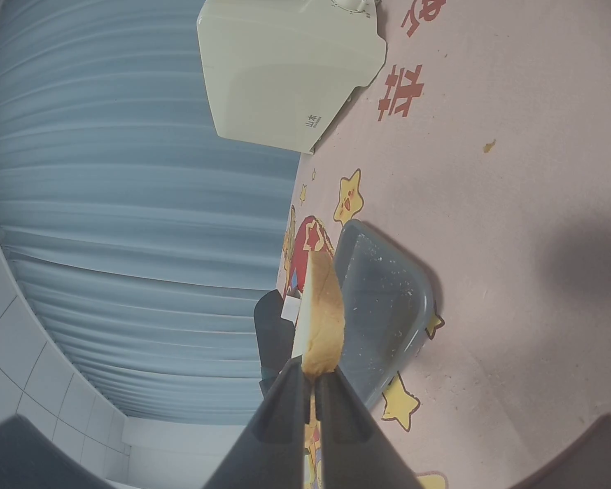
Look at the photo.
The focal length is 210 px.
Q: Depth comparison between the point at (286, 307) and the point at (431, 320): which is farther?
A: Between the point at (286, 307) and the point at (431, 320), the one lying at greater depth is the point at (286, 307).
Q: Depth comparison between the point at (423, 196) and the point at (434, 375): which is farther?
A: Between the point at (423, 196) and the point at (434, 375), the one lying at greater depth is the point at (423, 196).
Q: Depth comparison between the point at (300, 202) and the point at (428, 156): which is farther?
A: Between the point at (300, 202) and the point at (428, 156), the one lying at greater depth is the point at (300, 202).
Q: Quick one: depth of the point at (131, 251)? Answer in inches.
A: The z-distance from the camera to the point at (131, 251) is 35.5 in.
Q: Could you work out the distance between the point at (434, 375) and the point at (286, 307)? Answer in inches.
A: distance from the point at (434, 375) to the point at (286, 307) is roughly 10.6 in
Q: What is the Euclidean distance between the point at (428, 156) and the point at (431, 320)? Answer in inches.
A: Straight-line distance, the point at (428, 156) to the point at (431, 320): 3.4 in.
